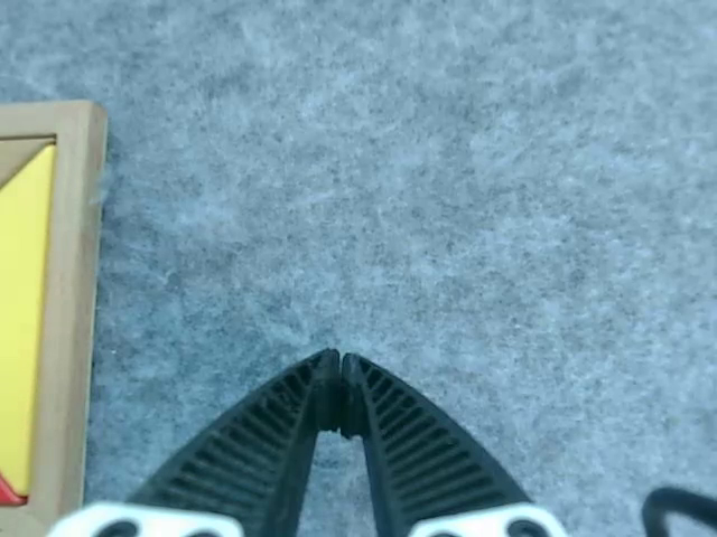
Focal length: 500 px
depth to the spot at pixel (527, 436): 5.2 inches.
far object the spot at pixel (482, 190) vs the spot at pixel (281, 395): The spot at pixel (482, 190).
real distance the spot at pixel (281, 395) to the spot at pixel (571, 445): 3.0 inches.
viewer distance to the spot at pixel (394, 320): 5.4 inches.
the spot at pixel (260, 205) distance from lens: 5.7 inches.
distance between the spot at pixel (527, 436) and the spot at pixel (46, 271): 5.4 inches.
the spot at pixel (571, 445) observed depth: 5.1 inches.
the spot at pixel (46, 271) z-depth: 5.5 inches.
